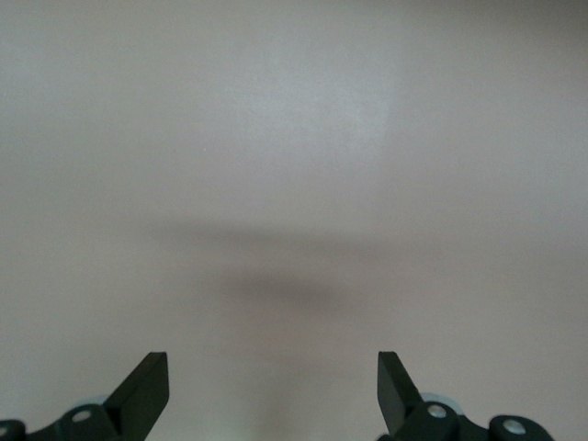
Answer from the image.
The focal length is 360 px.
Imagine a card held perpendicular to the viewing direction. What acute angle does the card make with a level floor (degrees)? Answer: 12 deg
